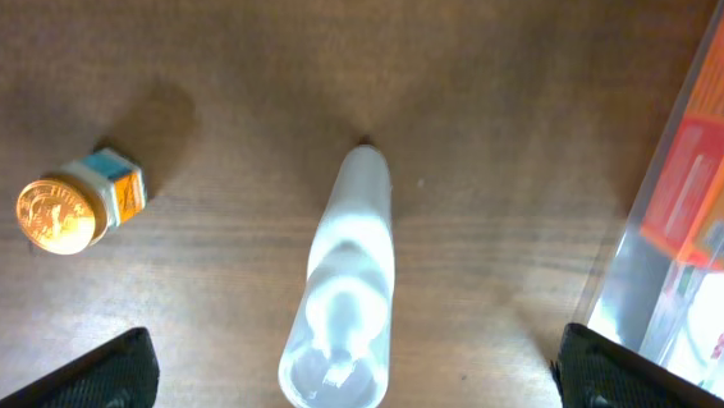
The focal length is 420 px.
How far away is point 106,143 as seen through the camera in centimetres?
24.0

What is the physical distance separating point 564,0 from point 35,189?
27.1 centimetres

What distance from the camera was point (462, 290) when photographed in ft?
0.853

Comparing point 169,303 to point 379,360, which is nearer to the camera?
point 379,360

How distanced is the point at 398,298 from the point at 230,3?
19.4cm

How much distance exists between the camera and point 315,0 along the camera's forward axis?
0.208 metres

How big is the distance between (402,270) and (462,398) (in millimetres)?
110

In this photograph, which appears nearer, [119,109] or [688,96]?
[688,96]

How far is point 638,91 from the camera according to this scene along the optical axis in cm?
21.3

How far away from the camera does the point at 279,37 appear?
0.215 meters

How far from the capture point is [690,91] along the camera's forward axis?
20.2 cm

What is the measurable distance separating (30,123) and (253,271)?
0.512 feet

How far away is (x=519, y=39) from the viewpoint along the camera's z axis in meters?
0.208

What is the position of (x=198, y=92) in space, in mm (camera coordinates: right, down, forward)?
(-90, -61, 227)

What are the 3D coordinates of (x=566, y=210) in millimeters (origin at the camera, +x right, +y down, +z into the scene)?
(117, 4, 237)

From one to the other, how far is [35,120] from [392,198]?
0.212 meters

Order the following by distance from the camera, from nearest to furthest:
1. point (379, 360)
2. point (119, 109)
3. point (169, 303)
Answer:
point (379, 360) < point (119, 109) < point (169, 303)

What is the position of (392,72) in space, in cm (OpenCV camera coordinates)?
(1.6, -6.9, 21.7)

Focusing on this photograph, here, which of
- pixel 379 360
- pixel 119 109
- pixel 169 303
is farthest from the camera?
pixel 169 303

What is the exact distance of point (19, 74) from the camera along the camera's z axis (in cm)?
22.9

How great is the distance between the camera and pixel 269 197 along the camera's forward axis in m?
0.246

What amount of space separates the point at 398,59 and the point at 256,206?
0.117 m

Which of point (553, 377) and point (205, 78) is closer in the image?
point (205, 78)
